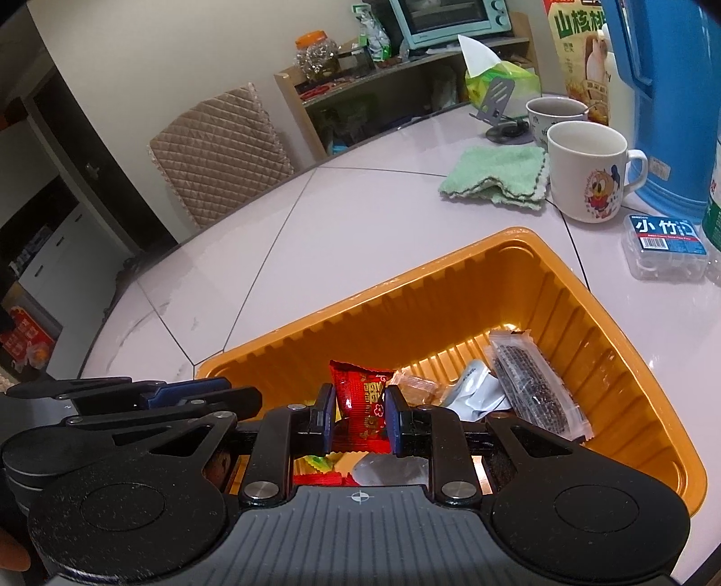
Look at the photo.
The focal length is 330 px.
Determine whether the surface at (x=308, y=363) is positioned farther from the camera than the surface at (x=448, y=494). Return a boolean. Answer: True
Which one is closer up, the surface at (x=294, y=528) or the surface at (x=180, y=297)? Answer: The surface at (x=294, y=528)
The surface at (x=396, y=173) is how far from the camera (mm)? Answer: 465 millimeters
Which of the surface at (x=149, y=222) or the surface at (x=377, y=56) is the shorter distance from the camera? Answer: The surface at (x=377, y=56)
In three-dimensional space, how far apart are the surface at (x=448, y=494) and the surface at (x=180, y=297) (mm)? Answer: 506 millimeters
